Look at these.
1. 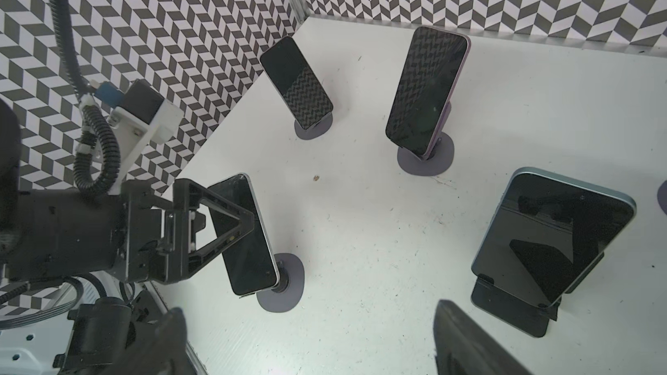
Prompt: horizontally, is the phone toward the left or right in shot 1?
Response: Right.

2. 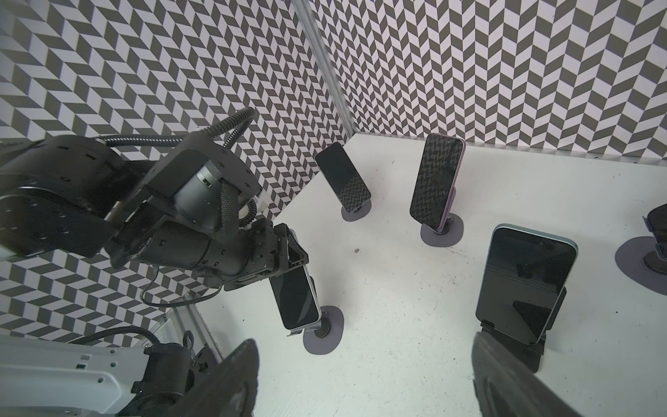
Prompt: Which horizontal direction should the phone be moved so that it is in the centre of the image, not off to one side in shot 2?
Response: Left.

